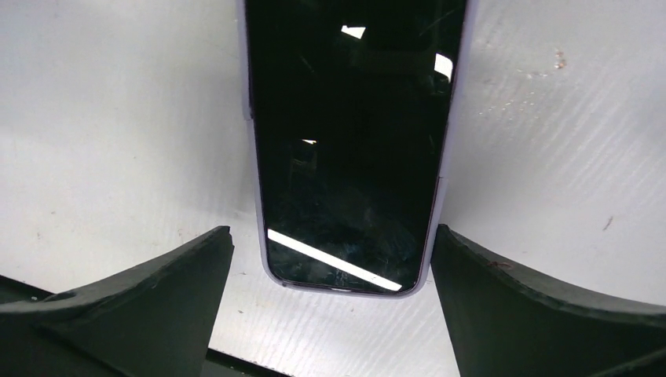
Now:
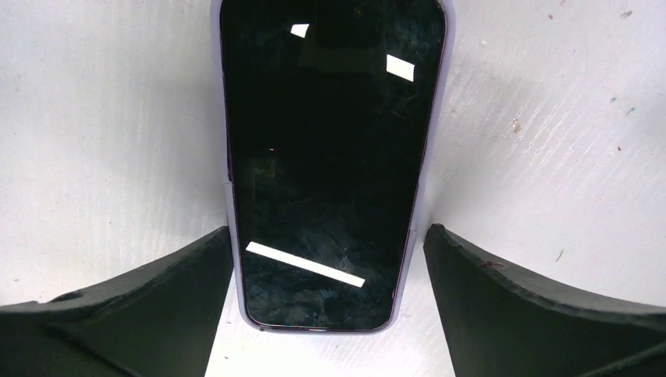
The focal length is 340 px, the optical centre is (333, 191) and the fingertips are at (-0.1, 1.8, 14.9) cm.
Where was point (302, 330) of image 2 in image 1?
[325, 288]
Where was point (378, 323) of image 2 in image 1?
[404, 286]
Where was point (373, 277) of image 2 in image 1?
[400, 233]
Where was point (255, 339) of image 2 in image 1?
[273, 295]
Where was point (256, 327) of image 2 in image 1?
[278, 281]
